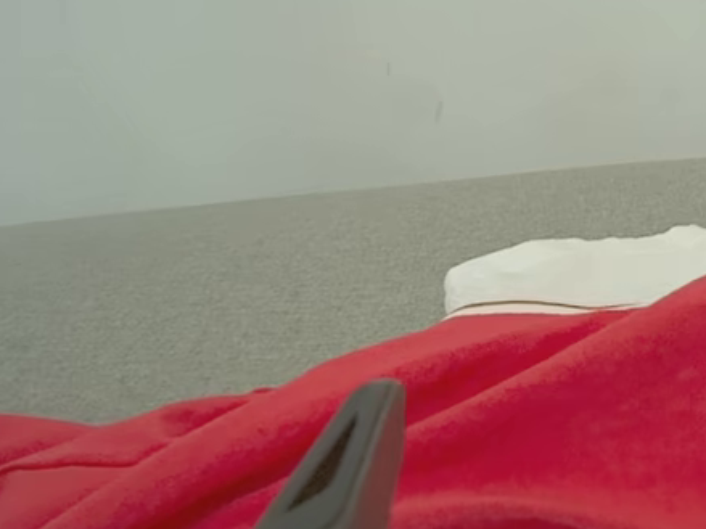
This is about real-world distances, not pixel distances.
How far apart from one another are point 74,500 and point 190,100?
519 mm

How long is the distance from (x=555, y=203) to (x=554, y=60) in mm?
245

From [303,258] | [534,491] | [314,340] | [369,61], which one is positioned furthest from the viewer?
[369,61]

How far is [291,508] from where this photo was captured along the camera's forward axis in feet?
0.303

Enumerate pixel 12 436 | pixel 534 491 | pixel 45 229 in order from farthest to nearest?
pixel 45 229 → pixel 12 436 → pixel 534 491

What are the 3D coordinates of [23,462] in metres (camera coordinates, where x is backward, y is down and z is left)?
(-0.267, 0.060, 0.096)

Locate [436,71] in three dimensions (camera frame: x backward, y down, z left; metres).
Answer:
(-0.652, -0.151, -0.067)

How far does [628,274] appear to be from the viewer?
29.8 centimetres

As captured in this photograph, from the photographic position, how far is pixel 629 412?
198 mm

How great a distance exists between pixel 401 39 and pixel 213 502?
0.488 meters

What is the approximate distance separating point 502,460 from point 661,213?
220mm

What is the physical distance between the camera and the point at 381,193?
0.491 metres

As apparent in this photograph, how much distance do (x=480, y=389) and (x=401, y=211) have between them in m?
0.226

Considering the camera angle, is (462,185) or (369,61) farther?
(369,61)

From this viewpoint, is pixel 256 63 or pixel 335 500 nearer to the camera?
pixel 335 500

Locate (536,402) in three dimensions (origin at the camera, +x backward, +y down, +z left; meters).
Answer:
(-0.208, 0.036, -0.048)

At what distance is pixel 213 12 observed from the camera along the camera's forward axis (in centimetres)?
68.7

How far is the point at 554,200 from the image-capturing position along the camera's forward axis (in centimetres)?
42.1

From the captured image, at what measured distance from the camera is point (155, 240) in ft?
1.606

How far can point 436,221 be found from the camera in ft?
1.403

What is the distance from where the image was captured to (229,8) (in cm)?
68.2

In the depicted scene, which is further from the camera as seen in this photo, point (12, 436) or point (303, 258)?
point (303, 258)

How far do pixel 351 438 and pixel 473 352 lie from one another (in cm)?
13.9
